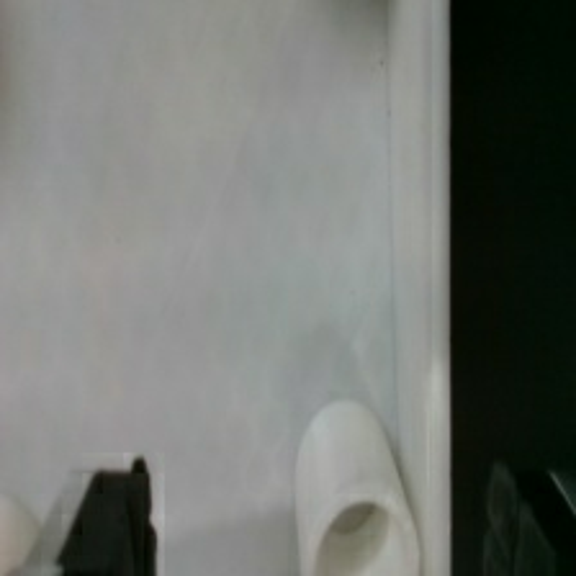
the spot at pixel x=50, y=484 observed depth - 5.1 inches
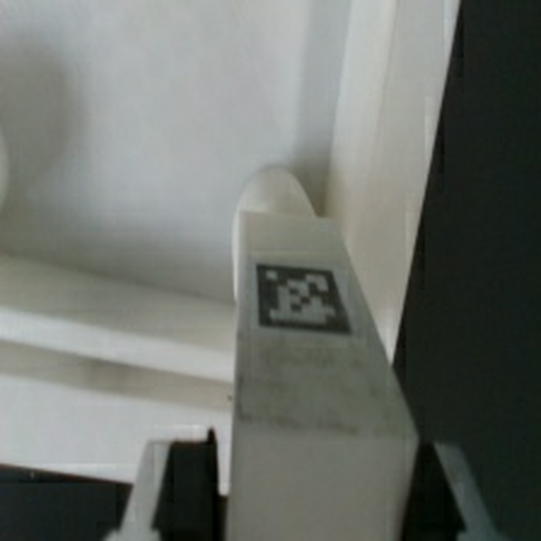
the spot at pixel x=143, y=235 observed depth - 5.8 inches
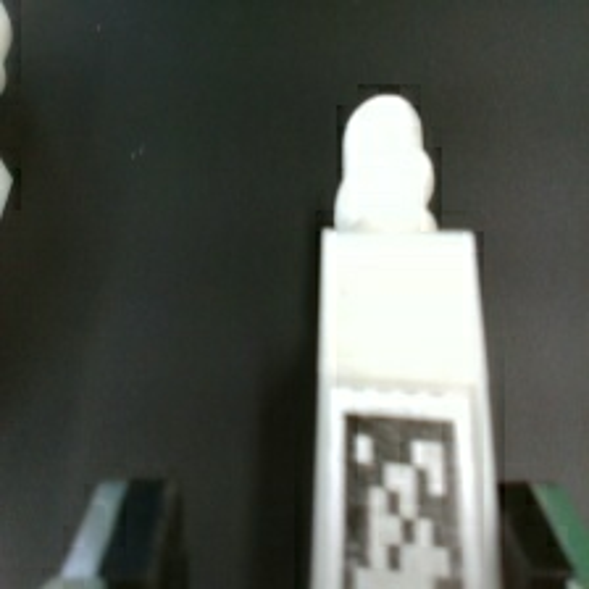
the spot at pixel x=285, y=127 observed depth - 5.2 inches
